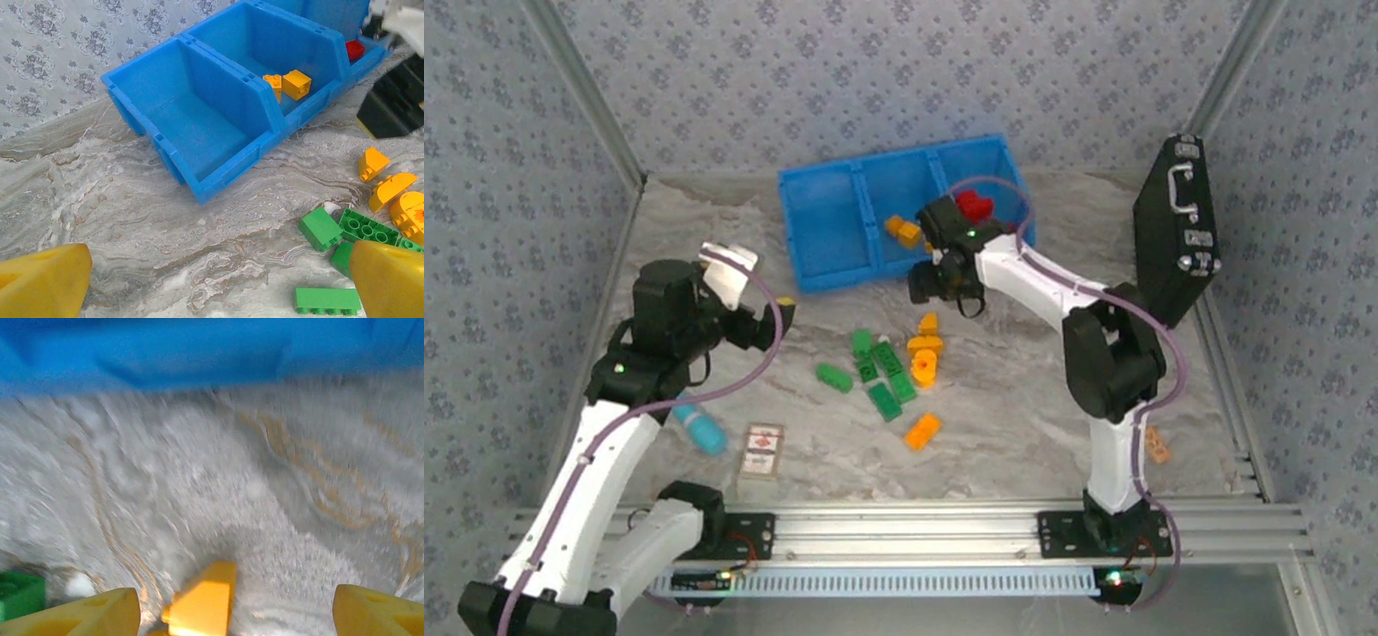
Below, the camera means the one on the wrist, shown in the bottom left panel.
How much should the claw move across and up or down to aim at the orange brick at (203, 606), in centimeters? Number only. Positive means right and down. [-1.6, +3.8]
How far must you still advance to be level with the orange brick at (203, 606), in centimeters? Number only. 3.3
